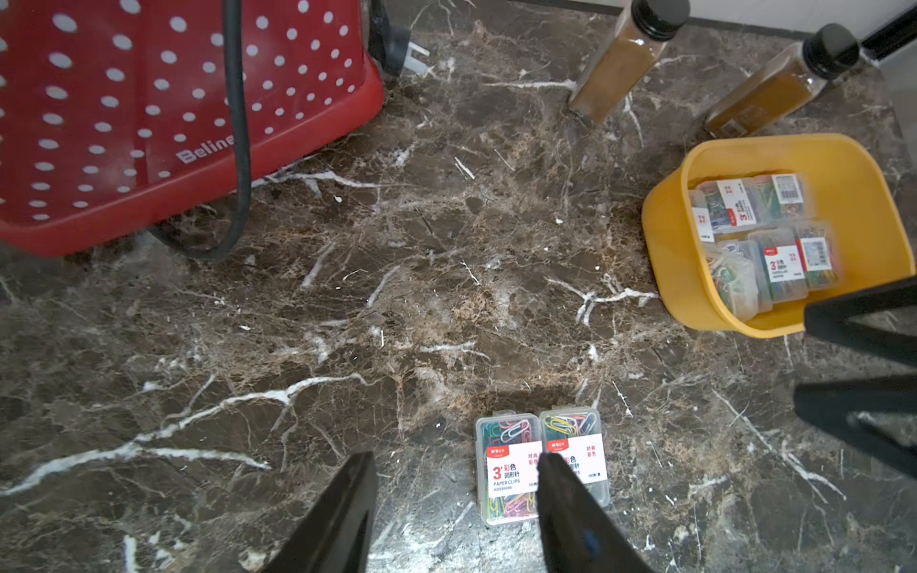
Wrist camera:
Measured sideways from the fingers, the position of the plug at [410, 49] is 38 millimeters to the left.
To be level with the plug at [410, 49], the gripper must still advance 273 millimeters.
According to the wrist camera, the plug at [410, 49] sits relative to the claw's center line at 134 millimeters up.
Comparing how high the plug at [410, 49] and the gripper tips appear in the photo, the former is higher.
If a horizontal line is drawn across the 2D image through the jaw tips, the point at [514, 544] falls below it.
